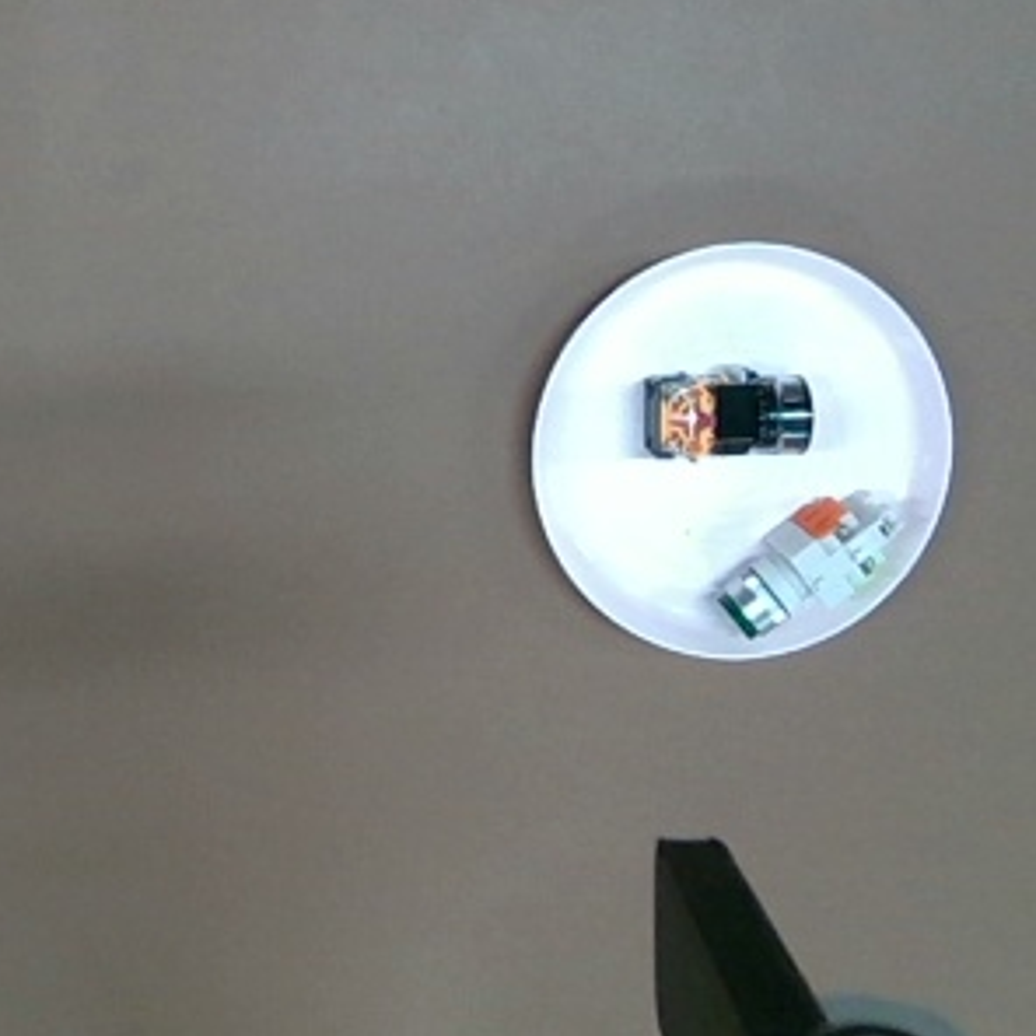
Does the plate measure less than 80 millimetres from side to side?
(A) No
(B) Yes
-> (A)
Estimate the camera's range to the plate.
(A) 908 millimetres
(B) 607 millimetres
(C) 2030 millimetres
(D) 1357 millimetres
-> (B)
